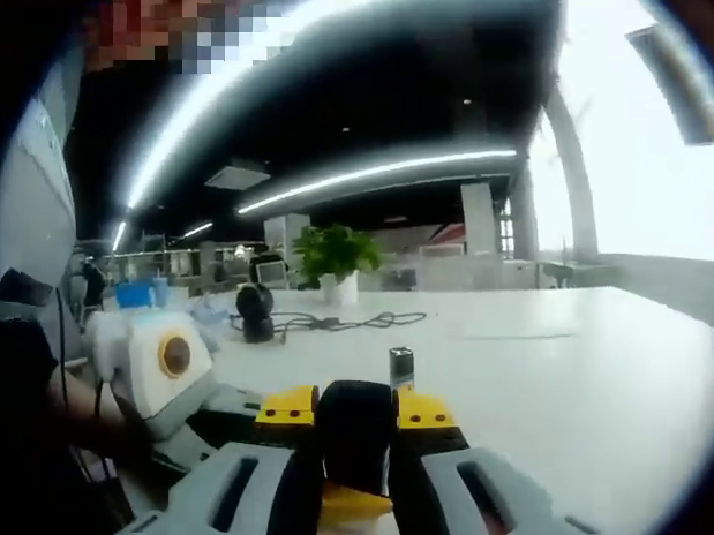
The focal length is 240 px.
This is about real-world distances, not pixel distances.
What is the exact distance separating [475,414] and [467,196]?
5291 mm

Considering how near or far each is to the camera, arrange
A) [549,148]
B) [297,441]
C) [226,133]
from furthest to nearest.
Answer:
[226,133], [549,148], [297,441]

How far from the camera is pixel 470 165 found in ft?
12.937

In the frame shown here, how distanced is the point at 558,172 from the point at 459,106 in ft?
4.765

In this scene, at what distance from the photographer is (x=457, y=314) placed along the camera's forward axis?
672 mm

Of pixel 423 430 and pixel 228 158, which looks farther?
pixel 228 158

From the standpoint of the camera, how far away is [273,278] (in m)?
3.658

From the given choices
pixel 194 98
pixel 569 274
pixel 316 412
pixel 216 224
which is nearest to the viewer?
pixel 316 412

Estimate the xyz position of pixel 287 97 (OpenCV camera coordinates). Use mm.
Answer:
(-781, -1892, 2163)

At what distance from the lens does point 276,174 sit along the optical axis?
13.207ft

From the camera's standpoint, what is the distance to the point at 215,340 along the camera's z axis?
48.8 centimetres

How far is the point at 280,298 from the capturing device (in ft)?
3.951

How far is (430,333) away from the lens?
1.744 ft

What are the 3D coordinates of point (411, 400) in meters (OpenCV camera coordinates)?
(0.021, 0.052, 0.083)

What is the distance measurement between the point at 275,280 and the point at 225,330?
10.365 ft

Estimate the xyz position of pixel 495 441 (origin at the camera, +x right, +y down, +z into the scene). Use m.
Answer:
(0.131, 0.166, 0.162)

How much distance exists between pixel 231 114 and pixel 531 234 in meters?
4.930

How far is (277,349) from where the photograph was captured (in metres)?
0.492

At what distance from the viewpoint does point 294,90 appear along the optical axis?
2069mm

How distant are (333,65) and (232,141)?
184.4 centimetres

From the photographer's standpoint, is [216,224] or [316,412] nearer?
[316,412]

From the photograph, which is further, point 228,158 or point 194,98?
point 228,158

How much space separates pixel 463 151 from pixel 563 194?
1839mm
